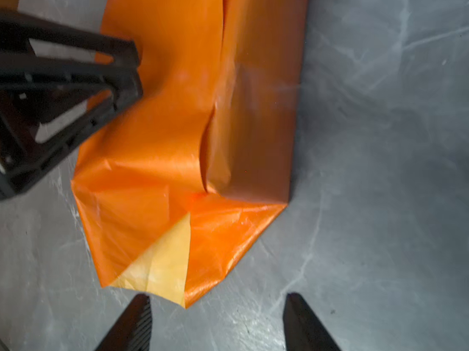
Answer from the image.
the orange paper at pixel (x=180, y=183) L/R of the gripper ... left
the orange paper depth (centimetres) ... 14.7
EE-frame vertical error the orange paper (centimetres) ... 0.6 up
